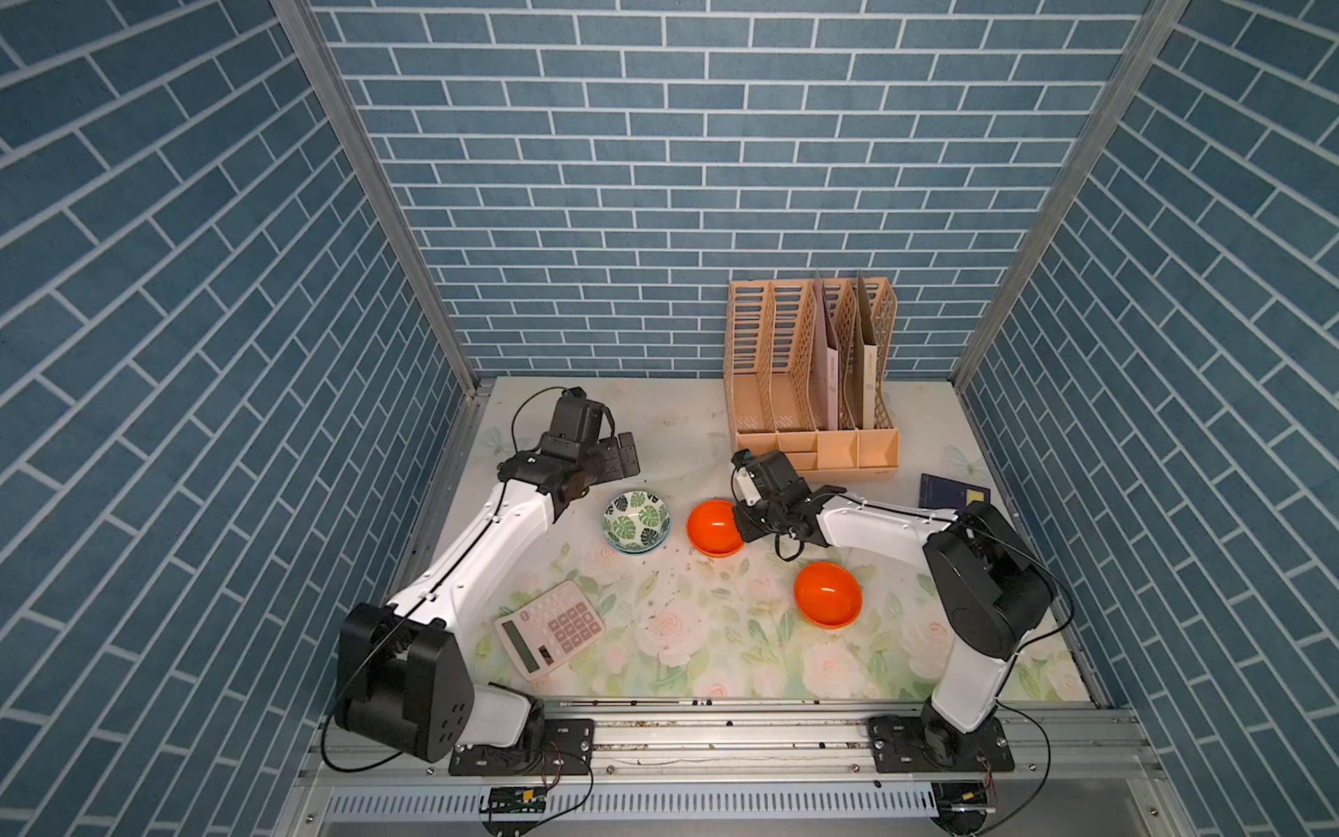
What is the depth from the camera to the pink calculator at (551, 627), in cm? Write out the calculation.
Actual size ≈ 11.2 cm
Opposite edges: (535, 597), (567, 657)
Size in the image = √((567 - 535)² + (657 - 597)²) = 68 px
Focal length ≈ 510 px
Depth = focal length × actual size / size in the image = 510 × 11.2 / 68 = 84.0 cm
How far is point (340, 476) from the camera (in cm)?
81.2
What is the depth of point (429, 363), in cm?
109.9
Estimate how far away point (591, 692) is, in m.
0.803
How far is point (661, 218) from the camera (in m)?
0.953
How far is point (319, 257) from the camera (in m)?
0.772
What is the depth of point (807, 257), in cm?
102.1
